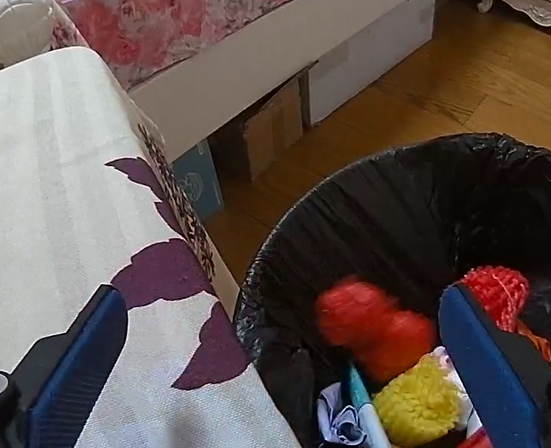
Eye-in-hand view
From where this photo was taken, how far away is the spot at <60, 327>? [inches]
approx. 5.9 in
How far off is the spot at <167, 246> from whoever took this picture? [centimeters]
approx. 17.5 cm
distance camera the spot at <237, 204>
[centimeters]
approx. 102.1 cm
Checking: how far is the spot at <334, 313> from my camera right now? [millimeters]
approx. 258 mm
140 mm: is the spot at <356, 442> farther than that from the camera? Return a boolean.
true
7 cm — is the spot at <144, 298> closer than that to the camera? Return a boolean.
false
